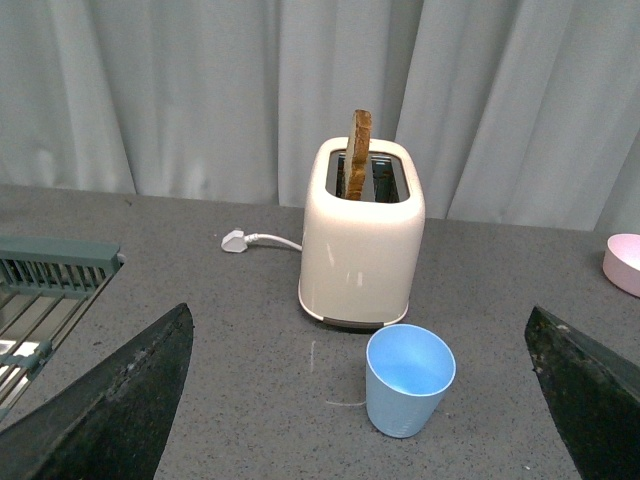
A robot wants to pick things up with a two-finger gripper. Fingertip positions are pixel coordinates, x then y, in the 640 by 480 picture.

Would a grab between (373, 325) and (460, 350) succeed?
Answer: No

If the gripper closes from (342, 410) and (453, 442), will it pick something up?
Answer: No

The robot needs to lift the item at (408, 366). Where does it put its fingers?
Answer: [[357, 360], [455, 393]]

